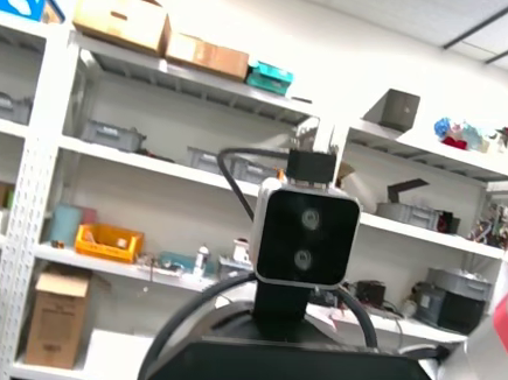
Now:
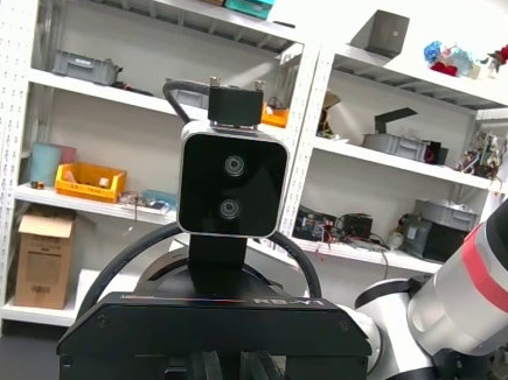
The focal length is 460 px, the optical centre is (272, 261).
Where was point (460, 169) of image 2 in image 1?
[473, 239]
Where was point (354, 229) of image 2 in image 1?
[367, 295]
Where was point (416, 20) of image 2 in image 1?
[425, 98]
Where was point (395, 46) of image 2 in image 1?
[407, 121]
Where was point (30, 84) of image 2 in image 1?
[60, 149]
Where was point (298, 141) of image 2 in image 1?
hidden
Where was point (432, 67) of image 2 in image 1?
[443, 141]
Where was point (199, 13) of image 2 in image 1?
[222, 88]
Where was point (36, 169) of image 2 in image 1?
[58, 229]
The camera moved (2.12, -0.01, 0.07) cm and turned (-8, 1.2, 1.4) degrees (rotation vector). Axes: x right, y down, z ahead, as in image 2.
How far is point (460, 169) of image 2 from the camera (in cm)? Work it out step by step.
Match in image 1: (473, 239)
Lens distortion: small
Without the rotation = (473, 239) rotated by (8, -1.2, -1.4) degrees = (464, 169)
Disparity in x = 464 - 460 = 4 px, too small to triangulate
Estimated depth: about 298.2 cm
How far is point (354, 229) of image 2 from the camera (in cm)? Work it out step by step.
Match in image 1: (367, 295)
Lens distortion: small
Without the rotation = (367, 295) rotated by (8, -1.2, -1.4) degrees = (357, 228)
Disparity in x = 357 - 354 = 3 px, too small to triangulate
Estimated depth: about 309.1 cm
